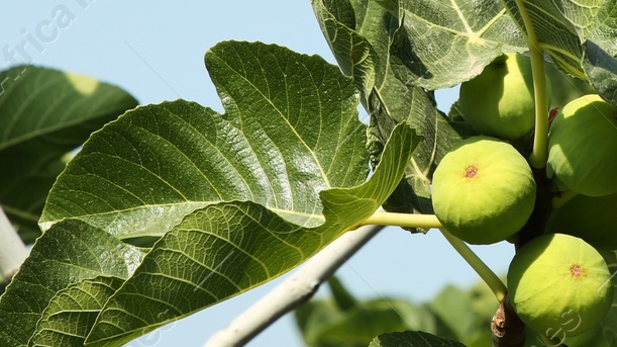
How far does the camera sit from the cluster of figs at (573, 186) (inches)? Answer in a sentence. -> The cluster of figs at (573, 186) sits about 25.9 in away.
How far should the jaws open to grab the green fig at (484, 191) (inches)? Answer in a sentence. -> I'd say 1.4 in.
How far back from the lens is the green fig at (484, 191) (inches)? Tell me briefly. -> 25.5 in, roughly.
